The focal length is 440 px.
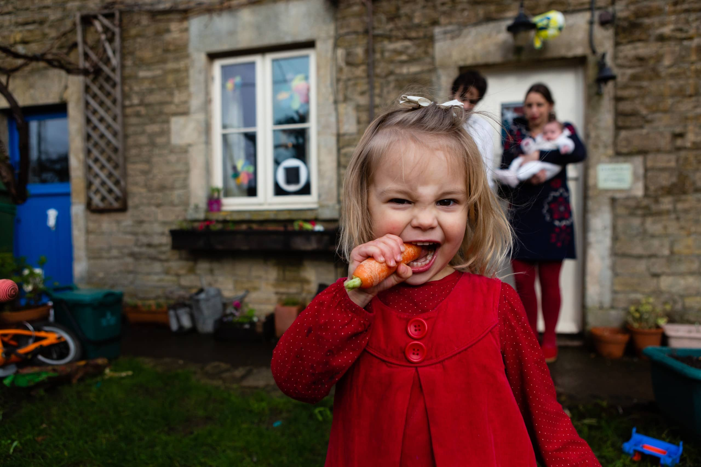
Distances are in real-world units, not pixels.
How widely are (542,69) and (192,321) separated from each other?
15.3ft

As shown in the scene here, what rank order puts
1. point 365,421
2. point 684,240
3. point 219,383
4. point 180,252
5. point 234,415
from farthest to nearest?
point 180,252 > point 684,240 > point 219,383 > point 234,415 > point 365,421

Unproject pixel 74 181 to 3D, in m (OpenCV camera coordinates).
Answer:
(-3.55, -0.67, 5.63)

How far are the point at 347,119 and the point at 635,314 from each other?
3.39 metres

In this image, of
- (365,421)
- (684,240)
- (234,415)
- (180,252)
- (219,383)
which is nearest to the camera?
(365,421)

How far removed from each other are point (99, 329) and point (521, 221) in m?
3.51

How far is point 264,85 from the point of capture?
525 cm

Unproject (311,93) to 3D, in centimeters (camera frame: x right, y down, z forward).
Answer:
(-46, -163, 509)

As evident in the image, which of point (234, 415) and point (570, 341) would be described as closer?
point (234, 415)

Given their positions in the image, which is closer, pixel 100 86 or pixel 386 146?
pixel 386 146

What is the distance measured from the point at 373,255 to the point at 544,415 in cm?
63

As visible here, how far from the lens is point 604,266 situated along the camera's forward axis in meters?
4.15

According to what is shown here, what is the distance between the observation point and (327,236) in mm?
4676

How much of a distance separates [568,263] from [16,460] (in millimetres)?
4556

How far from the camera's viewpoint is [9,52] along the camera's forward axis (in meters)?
3.16

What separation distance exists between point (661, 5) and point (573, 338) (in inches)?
126

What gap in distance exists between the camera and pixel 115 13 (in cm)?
542

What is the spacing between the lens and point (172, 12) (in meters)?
5.31

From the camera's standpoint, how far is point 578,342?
4.27 metres

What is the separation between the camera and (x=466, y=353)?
1093mm

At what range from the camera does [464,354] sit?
3.59 ft

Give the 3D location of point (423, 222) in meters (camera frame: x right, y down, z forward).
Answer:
(0.18, -0.03, 1.07)
